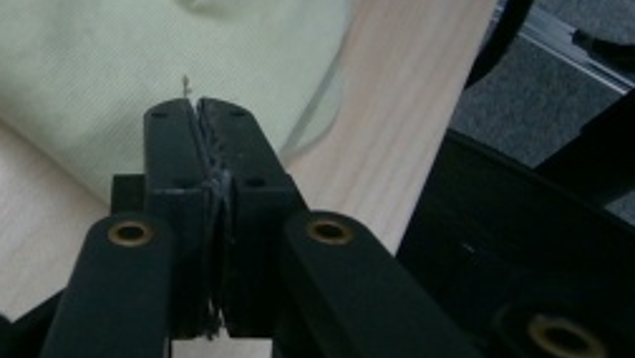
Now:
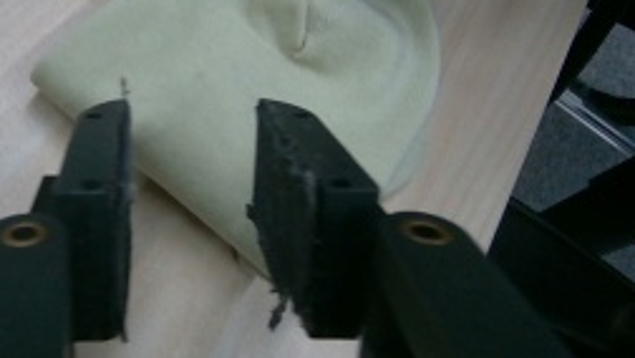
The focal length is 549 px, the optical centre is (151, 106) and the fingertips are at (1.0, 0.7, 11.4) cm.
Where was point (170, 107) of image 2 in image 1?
[56, 65]
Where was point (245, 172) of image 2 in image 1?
[133, 136]
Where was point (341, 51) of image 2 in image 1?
out of view
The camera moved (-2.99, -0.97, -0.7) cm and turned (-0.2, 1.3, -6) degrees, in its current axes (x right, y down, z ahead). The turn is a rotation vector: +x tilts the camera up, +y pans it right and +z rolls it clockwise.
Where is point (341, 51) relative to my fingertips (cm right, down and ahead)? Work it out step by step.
Same point in image 1: out of view, so can't triangulate
Estimated depth ~ 14.5 cm
Right of the camera = (x - centre x) * depth / focal length = (341 - 151) * 14.5 / 549 = 5.0 cm
Down from the camera = (y - centre y) * depth / focal length = (51 - 106) * 14.5 / 549 = -1.5 cm
Offset = (right, down, depth) - fingertips = (5.0, -1.5, 14.5) - (1.0, 0.7, 11.4) = (4.0, -2.2, 3.1) cm
Between the fingers? no
